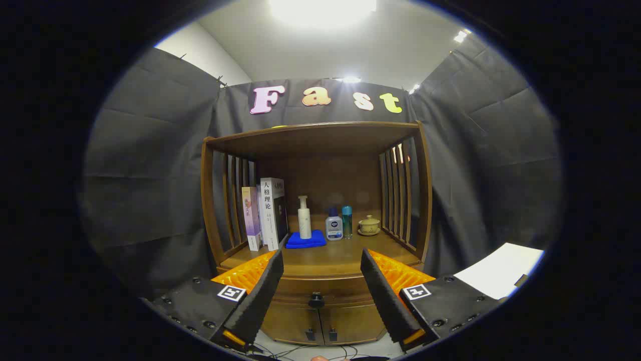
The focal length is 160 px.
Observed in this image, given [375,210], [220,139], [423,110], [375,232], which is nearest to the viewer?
[220,139]

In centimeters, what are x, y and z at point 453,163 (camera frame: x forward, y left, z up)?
(86.6, -90.3, 18.8)

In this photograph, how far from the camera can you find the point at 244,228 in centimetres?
51.1

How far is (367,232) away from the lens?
1.911 ft

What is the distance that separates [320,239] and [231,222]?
0.30 m

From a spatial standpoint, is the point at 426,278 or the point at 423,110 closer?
the point at 426,278

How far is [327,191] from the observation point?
0.68 metres

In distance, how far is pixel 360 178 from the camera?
67.7 cm

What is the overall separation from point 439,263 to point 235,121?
185.1 centimetres

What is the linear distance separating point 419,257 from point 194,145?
50.97 inches

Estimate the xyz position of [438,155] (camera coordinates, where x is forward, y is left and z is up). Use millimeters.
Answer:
(969, -842, 270)

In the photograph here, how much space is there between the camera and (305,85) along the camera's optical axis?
1.11 meters

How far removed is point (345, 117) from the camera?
1113 millimetres

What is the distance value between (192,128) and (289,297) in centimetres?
121.2

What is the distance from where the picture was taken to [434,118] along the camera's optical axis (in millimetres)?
1023

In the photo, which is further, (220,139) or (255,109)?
(255,109)

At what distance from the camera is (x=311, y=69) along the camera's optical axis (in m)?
1.45

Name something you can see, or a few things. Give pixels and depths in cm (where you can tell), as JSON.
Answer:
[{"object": "white sheet", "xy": [501, 269]}, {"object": "blue cloth", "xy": [306, 239], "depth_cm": 52.4}, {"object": "countertop stand books", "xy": [265, 213], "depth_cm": 47.7}, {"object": "brown wooden cabinet", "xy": [320, 145], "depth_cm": 49.9}, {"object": "white pump bottle", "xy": [304, 217], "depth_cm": 58.0}, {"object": "dark round knob", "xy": [316, 300], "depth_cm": 28.3}]
